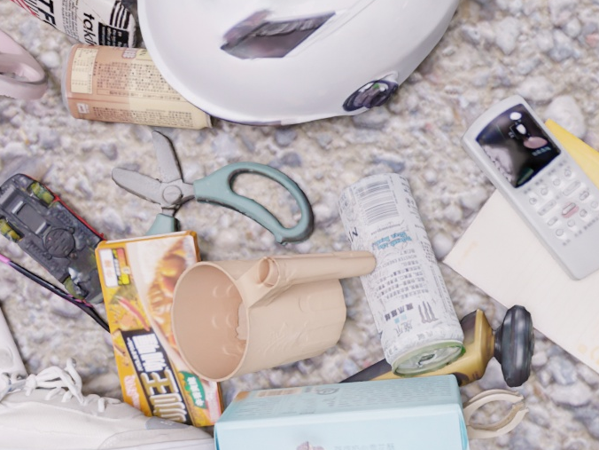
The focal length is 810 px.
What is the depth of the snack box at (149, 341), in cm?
63.2
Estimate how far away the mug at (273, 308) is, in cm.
58.4
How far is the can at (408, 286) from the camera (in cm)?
60.5
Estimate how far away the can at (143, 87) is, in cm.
64.2
